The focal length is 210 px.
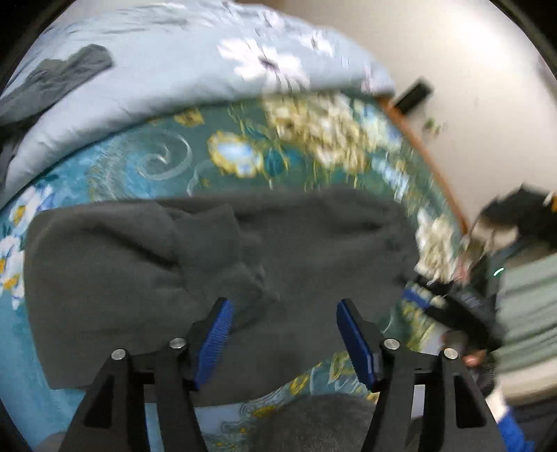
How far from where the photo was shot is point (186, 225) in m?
0.201

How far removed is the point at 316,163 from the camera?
35.5 cm

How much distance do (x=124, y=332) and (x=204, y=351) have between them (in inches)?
5.85

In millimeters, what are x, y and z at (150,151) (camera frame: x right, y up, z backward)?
(-178, 120, -235)

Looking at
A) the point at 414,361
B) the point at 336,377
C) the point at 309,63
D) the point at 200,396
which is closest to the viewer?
the point at 414,361

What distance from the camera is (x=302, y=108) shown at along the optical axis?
1.329 ft

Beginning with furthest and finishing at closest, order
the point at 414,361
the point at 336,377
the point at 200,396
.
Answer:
the point at 336,377 > the point at 200,396 > the point at 414,361

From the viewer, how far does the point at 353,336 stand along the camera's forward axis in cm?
8.9

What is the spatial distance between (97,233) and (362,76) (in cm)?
76.1

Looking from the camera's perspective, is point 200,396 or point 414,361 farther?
point 200,396

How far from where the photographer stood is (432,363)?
63 millimetres

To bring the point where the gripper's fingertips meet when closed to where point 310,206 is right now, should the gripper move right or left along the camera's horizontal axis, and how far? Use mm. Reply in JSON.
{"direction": "right", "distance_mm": 37}

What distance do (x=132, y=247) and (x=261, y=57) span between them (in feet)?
1.440

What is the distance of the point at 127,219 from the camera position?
0.172m

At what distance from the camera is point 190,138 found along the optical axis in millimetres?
267

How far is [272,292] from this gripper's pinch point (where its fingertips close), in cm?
9.8

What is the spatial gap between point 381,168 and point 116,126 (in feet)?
1.743

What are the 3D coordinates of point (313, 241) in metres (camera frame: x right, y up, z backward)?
(0.040, -0.002, -0.263)

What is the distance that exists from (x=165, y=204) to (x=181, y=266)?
69 millimetres

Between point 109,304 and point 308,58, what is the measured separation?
2.102 feet

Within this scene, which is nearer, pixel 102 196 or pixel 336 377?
pixel 102 196

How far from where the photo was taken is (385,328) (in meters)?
0.295

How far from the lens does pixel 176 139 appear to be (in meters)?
0.256

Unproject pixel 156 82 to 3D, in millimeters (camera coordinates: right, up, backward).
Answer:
(-201, 252, -228)

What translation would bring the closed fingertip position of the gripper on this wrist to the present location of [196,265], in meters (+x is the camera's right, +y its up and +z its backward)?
(-0.083, 0.009, -0.067)

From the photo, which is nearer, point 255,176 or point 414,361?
point 414,361

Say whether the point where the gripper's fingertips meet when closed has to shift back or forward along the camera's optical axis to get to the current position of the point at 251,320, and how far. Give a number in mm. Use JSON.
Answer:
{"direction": "forward", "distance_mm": 80}
